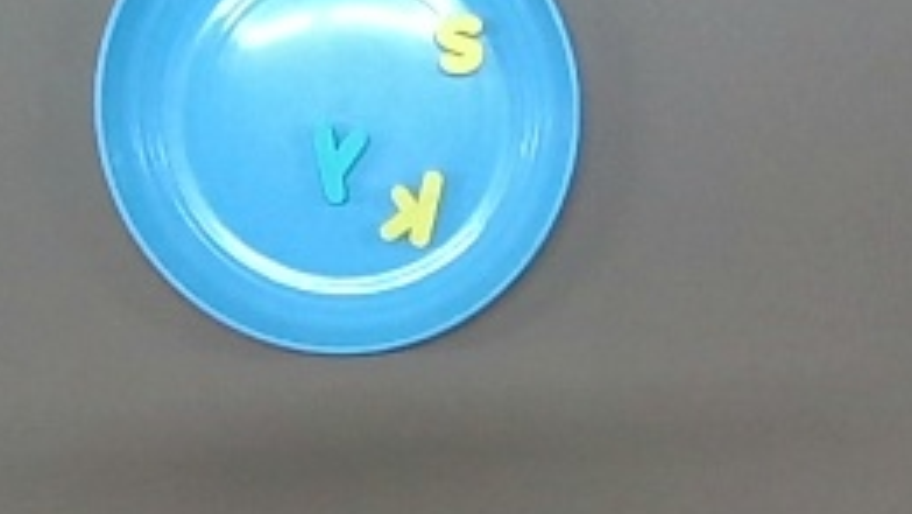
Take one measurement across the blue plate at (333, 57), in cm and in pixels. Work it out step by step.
Actual span ~ 19.7 cm
Edges: (99, 108), (578, 108)
Apparent span = 578 - 99 = 479 px
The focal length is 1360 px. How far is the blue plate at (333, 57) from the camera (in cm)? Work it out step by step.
Depth = focal length * actual span / apparent span = 1360 * 19.7 / 479 = 55.9 cm
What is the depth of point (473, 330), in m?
0.599
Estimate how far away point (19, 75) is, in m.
0.570
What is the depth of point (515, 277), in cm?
57.2
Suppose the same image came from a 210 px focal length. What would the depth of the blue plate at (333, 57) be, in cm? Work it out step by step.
Depth = focal length * actual span / apparent span = 210 * 19.7 / 479 = 8.6 cm
